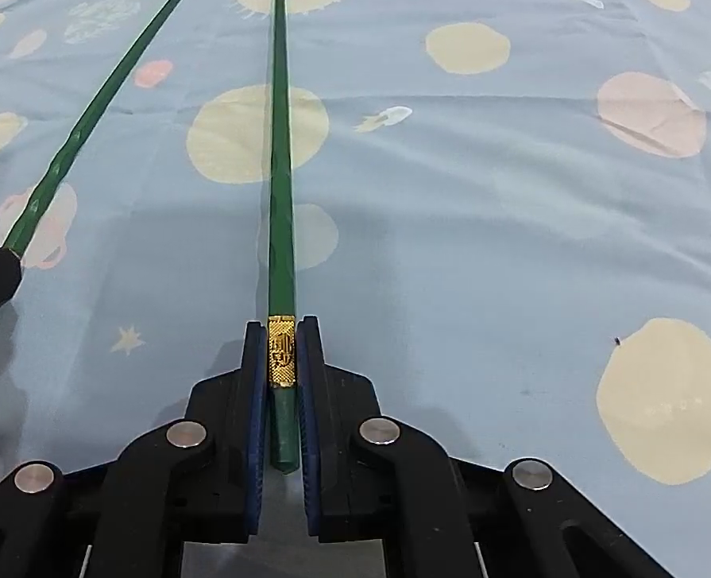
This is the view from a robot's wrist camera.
Of the two, pixel (164, 289) and pixel (220, 18), the farther is pixel (220, 18).
The photo places pixel (508, 383) at a depth of 122 millimeters.
Comparing pixel (697, 270) and pixel (99, 267), the smaller distance from the camera belongs to pixel (697, 270).
The estimated depth of pixel (634, 394) from the camera is 115 millimeters.
Pixel (697, 270) and pixel (386, 367) are 102 millimeters apart.
